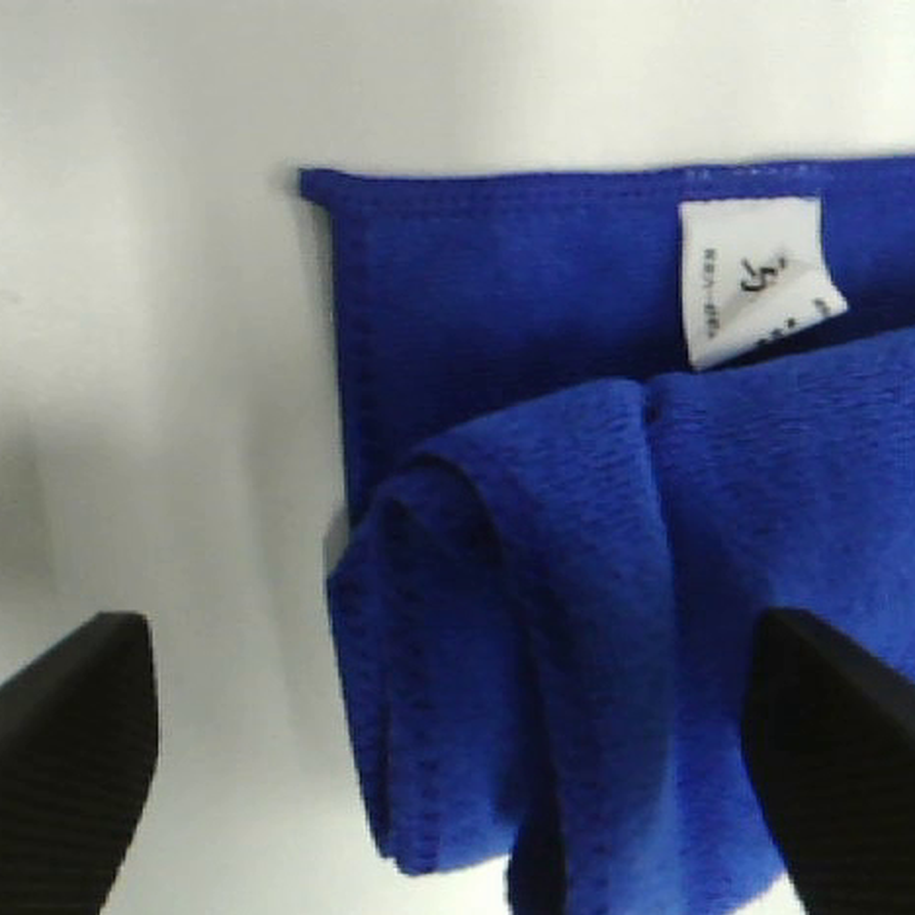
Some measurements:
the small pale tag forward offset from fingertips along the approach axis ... 6 cm
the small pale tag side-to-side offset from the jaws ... 5 cm to the right
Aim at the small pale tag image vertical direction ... Up
